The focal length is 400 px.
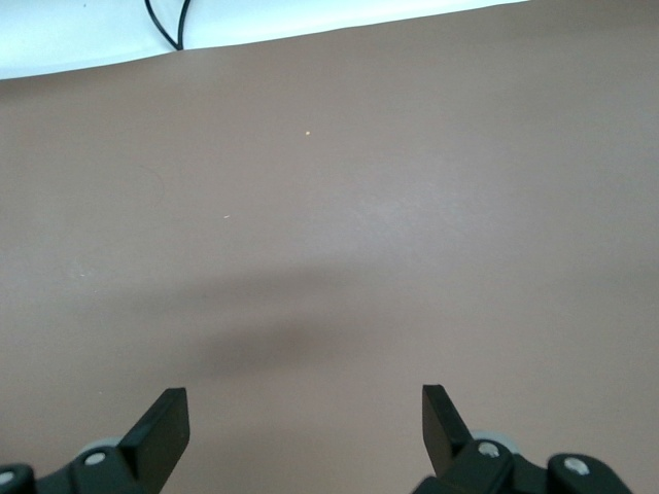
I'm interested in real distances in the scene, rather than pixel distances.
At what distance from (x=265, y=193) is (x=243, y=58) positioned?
0.584ft

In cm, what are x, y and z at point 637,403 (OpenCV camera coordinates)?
(38.3, 19.5, 49.4)

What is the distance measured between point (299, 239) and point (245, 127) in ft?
0.525

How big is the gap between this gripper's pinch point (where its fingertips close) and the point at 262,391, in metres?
0.376

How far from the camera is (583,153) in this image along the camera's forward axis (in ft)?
1.628

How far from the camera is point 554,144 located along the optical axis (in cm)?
49.7

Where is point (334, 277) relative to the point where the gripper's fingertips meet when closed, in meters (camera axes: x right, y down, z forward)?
(0.013, -0.023, 0.344)

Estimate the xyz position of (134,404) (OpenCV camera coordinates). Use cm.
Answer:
(-25.8, 20.4, 51.5)

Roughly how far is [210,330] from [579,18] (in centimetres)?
61.1

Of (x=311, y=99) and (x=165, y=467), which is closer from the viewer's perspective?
(x=165, y=467)

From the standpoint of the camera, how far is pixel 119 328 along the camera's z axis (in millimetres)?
516

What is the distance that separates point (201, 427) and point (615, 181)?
61.2cm

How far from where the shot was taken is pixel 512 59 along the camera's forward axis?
49.8cm

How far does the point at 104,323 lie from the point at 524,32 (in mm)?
655

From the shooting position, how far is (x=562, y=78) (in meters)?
0.496

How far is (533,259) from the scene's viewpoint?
499 millimetres

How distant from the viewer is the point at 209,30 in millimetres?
509

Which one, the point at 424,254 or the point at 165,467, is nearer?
the point at 165,467

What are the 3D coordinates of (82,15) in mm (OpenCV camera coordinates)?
(-323, -302, 512)

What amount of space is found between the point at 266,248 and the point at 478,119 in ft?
1.030

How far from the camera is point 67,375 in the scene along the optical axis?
1.696 ft

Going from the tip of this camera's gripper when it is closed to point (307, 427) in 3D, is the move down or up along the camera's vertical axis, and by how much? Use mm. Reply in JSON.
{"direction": "down", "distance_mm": 170}

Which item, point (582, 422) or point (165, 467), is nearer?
point (165, 467)

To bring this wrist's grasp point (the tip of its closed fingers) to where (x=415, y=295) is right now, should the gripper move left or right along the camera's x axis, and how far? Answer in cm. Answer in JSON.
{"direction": "right", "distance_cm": 11.6}

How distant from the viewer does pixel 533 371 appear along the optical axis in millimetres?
499
